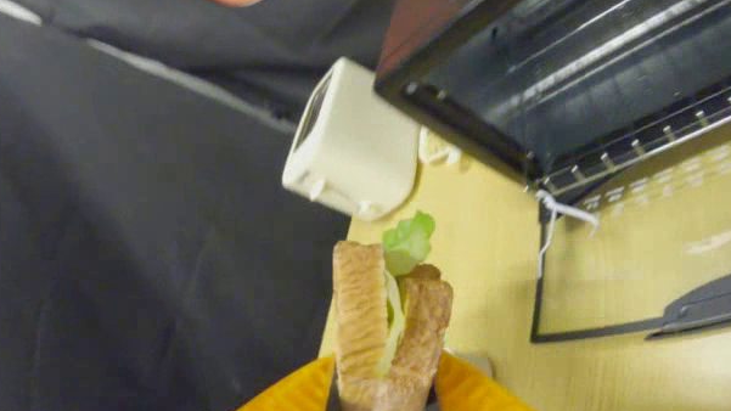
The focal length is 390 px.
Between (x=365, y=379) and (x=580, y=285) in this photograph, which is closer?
(x=365, y=379)

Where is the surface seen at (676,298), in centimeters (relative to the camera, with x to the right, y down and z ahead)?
(18.3, 6.5, 17.0)

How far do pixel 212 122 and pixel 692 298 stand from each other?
3.097 ft

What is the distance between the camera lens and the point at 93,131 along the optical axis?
718 millimetres

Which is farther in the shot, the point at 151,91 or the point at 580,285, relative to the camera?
the point at 151,91

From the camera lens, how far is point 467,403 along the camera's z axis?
9.3 centimetres

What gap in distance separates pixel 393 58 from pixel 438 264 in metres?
0.273

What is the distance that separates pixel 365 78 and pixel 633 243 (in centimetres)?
43.0

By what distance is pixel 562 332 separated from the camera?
0.768 ft

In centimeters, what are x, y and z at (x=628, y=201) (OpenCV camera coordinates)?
(19.2, -0.2, 24.0)

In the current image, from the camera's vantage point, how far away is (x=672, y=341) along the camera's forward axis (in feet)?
0.519

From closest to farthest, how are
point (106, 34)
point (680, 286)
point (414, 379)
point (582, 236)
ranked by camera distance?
point (414, 379) < point (680, 286) < point (582, 236) < point (106, 34)

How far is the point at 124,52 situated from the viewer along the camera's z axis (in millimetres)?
776

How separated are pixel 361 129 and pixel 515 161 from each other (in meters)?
0.255

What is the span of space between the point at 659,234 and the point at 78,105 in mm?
1048

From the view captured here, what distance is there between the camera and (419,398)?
3.76 inches

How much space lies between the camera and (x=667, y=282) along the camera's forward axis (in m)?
0.182

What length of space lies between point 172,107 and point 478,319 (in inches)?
33.19

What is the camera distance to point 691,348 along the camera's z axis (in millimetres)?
144

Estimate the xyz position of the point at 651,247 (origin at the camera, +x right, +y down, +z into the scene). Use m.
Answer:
(0.187, 0.033, 0.206)

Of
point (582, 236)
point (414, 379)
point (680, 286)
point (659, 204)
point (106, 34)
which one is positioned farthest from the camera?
point (106, 34)

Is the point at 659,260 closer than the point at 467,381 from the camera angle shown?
No

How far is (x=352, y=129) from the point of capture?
465 millimetres
